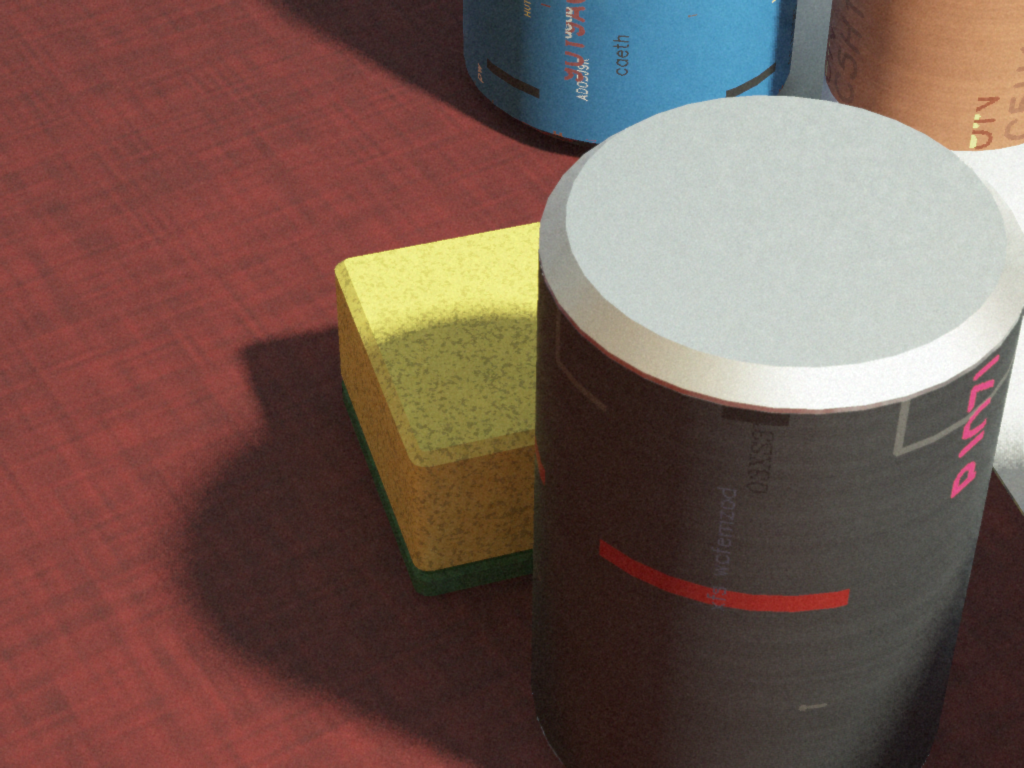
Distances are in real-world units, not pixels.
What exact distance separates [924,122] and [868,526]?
197mm

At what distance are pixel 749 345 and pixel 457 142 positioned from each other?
23.2 centimetres

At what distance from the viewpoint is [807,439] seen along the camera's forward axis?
0.317 metres

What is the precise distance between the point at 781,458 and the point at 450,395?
0.358ft

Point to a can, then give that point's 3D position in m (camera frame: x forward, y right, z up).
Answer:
(763, 435), at (0.317, 0.035, -0.007)

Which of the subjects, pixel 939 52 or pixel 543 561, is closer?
pixel 543 561

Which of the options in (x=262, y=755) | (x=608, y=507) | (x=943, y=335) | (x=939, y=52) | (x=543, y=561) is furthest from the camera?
(x=939, y=52)

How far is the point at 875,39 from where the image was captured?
0.502 meters

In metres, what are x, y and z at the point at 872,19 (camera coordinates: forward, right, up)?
(0.500, 0.080, 0.081)

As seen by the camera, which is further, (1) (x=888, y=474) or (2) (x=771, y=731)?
(2) (x=771, y=731)

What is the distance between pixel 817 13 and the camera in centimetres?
58.0

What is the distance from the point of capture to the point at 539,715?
0.400 metres

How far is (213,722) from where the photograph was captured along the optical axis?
40.7 cm

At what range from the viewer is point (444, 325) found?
16.99 inches

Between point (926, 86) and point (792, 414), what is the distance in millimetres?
207

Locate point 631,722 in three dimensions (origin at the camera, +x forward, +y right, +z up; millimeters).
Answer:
(369, 20, -56)

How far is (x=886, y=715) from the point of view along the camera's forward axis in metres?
0.367

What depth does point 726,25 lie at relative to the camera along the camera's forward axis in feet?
1.675
